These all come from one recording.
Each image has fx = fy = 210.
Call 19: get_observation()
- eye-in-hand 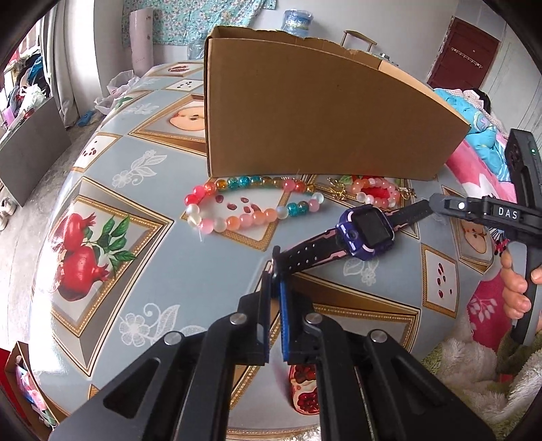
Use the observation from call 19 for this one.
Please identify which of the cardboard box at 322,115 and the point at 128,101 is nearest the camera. The cardboard box at 322,115.
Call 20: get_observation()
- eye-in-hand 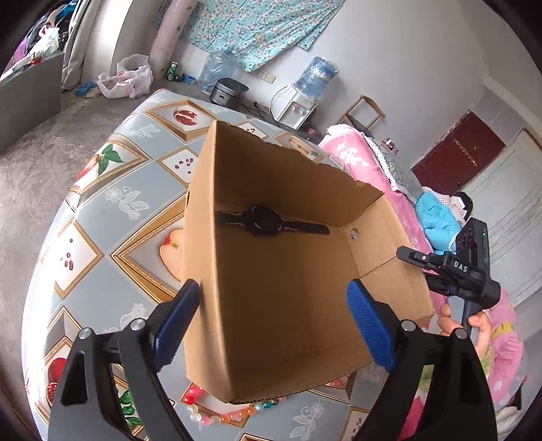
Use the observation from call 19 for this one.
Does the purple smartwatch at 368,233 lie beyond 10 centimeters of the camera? Yes.
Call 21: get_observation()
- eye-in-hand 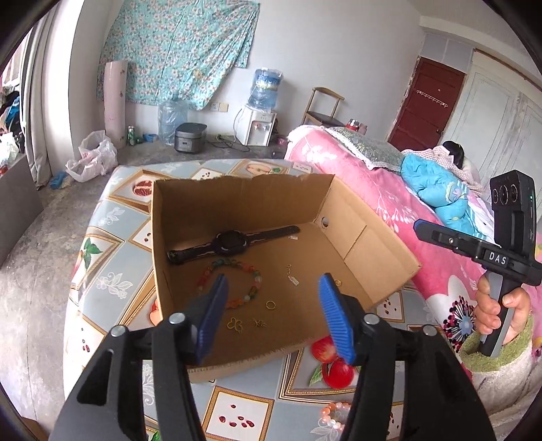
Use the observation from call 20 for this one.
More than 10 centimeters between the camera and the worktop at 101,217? Yes.
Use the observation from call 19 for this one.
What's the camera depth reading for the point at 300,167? Approx. 17.6 centimeters.
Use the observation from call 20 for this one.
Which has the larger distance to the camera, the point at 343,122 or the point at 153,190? The point at 343,122.
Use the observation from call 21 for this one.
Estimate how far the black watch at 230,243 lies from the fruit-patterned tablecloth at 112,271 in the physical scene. Approx. 18.3 centimeters.
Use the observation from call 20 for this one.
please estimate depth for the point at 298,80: Approx. 145.6 centimeters.
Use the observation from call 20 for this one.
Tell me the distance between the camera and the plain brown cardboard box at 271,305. Approx. 21.4 centimeters.
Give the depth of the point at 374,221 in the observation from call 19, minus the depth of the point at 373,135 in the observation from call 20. -190.7 centimeters.
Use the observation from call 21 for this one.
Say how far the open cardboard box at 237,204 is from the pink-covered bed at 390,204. Approx. 42.6 centimeters.
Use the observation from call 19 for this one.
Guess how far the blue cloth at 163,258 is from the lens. Approx. 12.5 centimeters.
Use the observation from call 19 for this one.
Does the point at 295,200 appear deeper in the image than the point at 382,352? Yes.
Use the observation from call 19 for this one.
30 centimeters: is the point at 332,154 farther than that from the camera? No.
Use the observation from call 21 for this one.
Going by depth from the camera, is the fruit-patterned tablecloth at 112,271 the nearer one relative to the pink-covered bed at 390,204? Yes.
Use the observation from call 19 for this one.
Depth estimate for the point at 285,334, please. Approx. 7.2 centimeters.
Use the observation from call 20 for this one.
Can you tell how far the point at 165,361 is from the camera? Approx. 6.3 centimeters.
